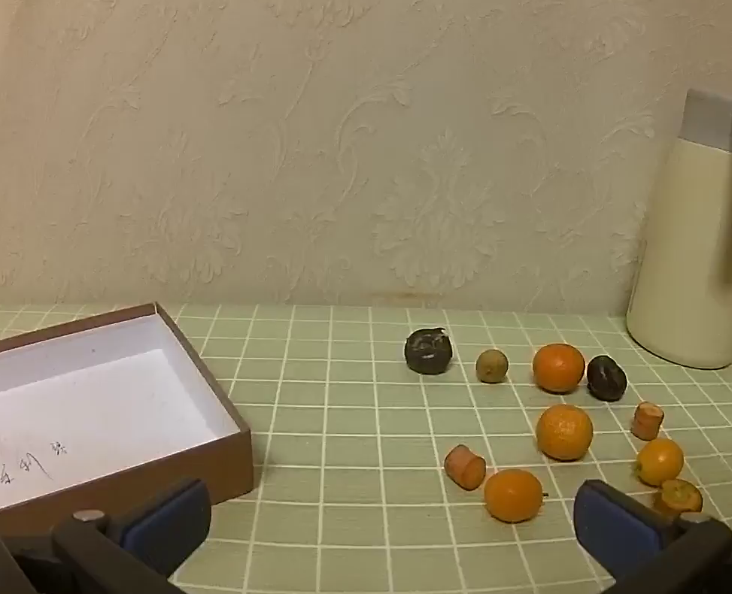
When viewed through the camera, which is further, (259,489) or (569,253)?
(569,253)

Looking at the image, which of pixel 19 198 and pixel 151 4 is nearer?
pixel 151 4

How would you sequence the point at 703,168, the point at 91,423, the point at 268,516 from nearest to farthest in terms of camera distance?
the point at 268,516 < the point at 91,423 < the point at 703,168

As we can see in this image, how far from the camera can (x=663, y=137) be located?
53.0 cm

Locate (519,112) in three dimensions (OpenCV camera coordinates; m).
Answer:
(0.150, -0.187, 0.523)

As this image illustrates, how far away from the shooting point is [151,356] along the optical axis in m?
0.46

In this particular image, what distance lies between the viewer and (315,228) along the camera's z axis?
0.56 m

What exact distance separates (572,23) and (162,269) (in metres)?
0.49

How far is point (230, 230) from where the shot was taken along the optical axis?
0.56 metres

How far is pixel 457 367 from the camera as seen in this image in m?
0.47

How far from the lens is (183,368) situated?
0.41 m

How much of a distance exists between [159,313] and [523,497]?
322 mm

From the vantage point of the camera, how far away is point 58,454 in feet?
1.08

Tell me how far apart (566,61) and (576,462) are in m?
0.39

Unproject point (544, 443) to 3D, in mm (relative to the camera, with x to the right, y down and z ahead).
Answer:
(119, 97, 350)

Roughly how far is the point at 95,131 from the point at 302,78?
21.8 cm

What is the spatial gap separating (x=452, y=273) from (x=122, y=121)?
0.38 metres

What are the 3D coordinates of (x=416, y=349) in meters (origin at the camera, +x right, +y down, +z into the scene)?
(0.041, 0.042, 0.453)

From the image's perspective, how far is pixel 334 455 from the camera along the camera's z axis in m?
0.35

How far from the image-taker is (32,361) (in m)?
0.40

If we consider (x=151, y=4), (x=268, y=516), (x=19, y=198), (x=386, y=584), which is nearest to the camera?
(x=386, y=584)

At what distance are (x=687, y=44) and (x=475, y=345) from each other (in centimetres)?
41.0

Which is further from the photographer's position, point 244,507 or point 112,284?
point 112,284
